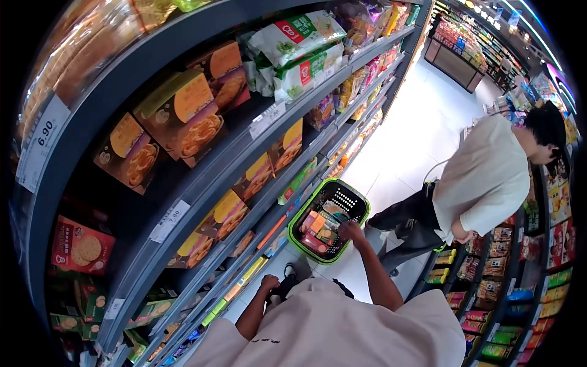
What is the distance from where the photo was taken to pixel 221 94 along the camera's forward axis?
0.34m

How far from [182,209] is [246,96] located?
285 mm

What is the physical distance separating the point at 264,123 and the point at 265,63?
139mm

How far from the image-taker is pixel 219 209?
1.418 ft

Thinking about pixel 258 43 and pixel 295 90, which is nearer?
pixel 258 43

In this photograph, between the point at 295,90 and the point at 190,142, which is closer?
the point at 190,142

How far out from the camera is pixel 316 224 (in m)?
1.38

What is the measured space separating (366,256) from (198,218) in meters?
0.49

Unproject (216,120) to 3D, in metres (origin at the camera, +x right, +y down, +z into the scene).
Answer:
(-0.144, -0.117, 0.316)

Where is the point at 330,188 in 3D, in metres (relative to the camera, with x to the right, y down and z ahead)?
(0.258, 0.032, 1.319)

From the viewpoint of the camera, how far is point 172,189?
33.1 centimetres

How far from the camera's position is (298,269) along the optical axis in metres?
1.44

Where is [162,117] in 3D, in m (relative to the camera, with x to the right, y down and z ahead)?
(-0.192, -0.096, 0.215)

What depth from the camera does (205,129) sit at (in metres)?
0.31

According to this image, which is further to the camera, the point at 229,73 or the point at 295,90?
the point at 295,90

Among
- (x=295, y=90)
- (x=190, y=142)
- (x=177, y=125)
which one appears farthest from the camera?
(x=295, y=90)

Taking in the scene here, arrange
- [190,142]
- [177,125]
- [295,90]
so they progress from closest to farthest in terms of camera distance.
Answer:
[177,125] → [190,142] → [295,90]

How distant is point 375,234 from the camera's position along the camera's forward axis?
60.46 inches

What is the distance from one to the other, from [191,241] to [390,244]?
1.62m

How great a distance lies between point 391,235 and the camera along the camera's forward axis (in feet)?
4.92

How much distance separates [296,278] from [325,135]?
1.16m

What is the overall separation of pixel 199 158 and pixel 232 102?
148mm

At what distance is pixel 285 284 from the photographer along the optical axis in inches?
50.57
